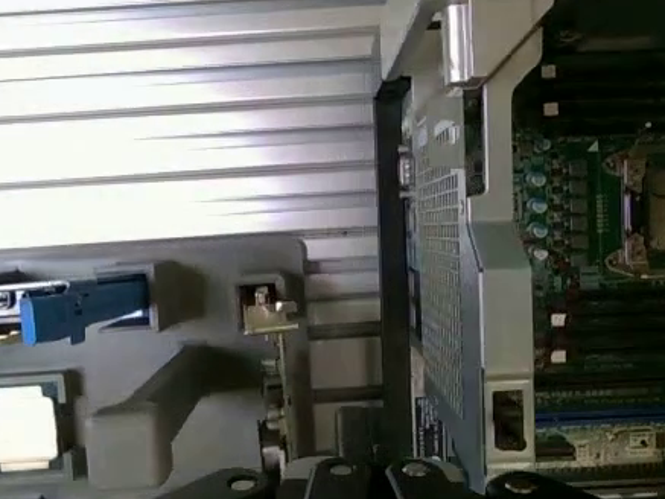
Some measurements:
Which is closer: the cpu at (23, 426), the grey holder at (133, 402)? The closer one is the grey holder.
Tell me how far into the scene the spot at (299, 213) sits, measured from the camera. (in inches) About 14.1 inches.
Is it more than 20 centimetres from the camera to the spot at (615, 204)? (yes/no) yes
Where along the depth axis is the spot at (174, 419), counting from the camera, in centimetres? Its depth is about 24.8 centimetres.
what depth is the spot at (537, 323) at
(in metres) Around 0.347 metres.
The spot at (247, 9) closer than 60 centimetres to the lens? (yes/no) yes
